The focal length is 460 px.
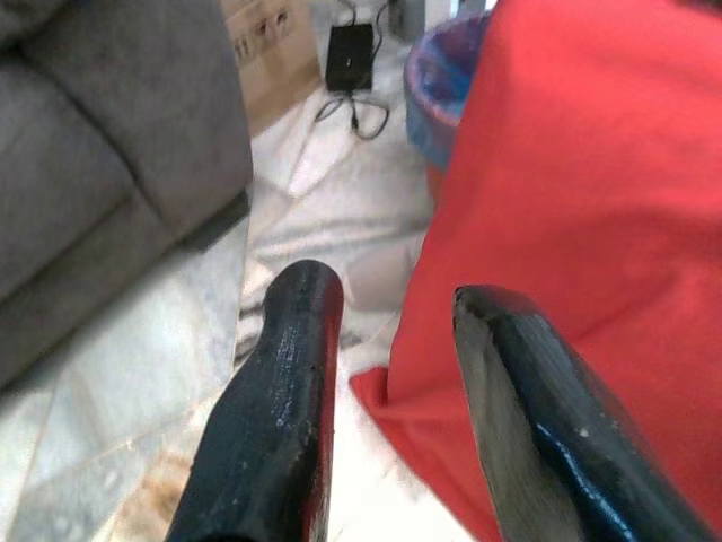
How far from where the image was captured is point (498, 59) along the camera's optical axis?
0.881 ft

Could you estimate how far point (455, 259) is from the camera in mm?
347

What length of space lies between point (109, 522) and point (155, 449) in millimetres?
101

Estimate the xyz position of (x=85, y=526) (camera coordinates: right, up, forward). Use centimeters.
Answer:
(-37.2, -34.8, 61.5)

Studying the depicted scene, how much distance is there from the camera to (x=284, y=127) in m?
0.951

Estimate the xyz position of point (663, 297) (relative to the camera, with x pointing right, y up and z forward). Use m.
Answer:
(0.158, -0.015, 0.236)

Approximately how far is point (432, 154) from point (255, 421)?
0.613 meters

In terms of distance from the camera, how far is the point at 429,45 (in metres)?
0.634

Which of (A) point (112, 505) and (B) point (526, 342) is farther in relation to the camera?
(A) point (112, 505)

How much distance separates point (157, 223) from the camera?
0.676m

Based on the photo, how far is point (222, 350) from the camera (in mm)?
718

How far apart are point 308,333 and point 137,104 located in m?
0.581

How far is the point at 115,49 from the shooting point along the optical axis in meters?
0.498

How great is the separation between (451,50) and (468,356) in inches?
26.43

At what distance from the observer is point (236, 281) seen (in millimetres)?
775

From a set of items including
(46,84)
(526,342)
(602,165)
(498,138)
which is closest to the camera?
(526,342)

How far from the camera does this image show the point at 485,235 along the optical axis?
0.311 m

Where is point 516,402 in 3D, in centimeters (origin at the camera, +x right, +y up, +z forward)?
(2.2, -1.9, 6.5)

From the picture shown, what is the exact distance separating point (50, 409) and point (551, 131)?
790mm

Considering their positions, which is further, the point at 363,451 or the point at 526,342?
the point at 363,451

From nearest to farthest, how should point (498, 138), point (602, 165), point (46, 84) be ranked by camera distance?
1. point (602, 165)
2. point (498, 138)
3. point (46, 84)

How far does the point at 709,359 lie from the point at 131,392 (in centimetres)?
72.2

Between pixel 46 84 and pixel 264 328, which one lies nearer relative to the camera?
pixel 264 328
